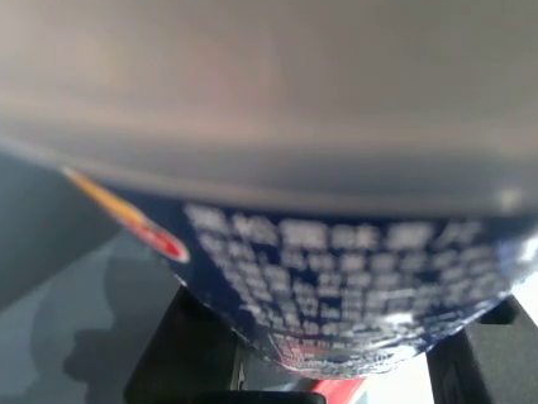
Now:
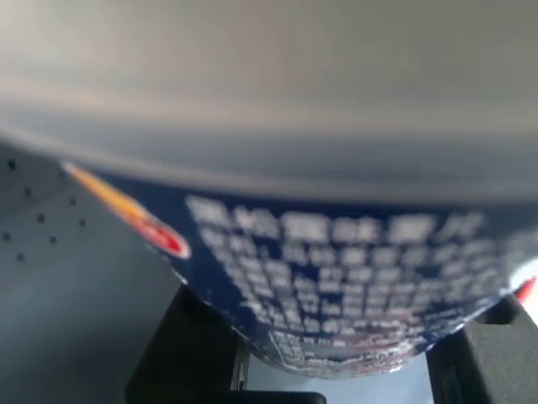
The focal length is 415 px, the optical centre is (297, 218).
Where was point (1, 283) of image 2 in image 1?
out of view
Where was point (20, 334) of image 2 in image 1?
out of view
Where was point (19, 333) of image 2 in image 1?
out of view
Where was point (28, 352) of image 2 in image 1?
out of view
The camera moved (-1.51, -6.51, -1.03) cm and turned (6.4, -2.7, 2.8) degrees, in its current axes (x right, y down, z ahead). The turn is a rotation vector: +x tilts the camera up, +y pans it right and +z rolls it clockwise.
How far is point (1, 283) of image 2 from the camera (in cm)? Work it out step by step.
Match in image 1: out of view, so can't triangulate
Estimated depth ≈ 28.8 cm
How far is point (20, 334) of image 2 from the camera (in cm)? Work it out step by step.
Match in image 1: out of view, so can't triangulate
Estimated depth ≈ 26.7 cm
